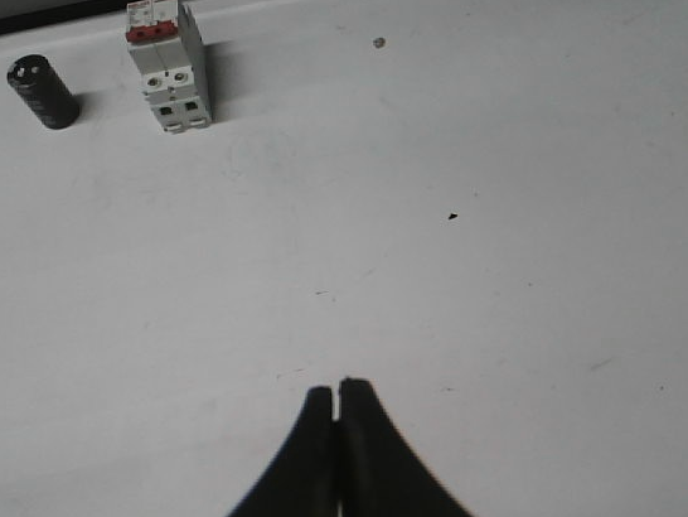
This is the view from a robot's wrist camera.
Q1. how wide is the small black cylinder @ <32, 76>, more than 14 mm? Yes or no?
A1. yes

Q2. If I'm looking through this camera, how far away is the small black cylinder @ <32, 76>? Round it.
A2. about 17 in

